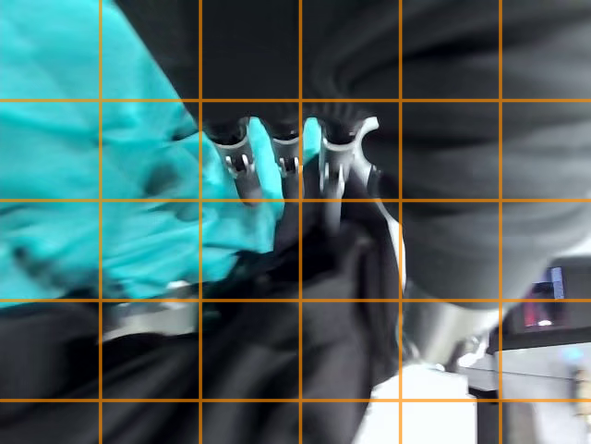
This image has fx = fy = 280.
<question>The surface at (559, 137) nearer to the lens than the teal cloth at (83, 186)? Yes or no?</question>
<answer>Yes</answer>
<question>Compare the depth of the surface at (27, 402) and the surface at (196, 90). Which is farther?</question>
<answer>The surface at (27, 402)</answer>
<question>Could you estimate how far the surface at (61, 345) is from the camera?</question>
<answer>14.9 centimetres</answer>
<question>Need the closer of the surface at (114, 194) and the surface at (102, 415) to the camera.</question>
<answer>The surface at (102, 415)</answer>
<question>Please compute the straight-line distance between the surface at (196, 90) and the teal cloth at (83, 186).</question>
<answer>12.9 centimetres</answer>
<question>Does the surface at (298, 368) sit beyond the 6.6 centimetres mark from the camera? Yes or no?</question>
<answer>Yes</answer>
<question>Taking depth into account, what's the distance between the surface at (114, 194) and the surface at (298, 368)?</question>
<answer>14.8 centimetres</answer>
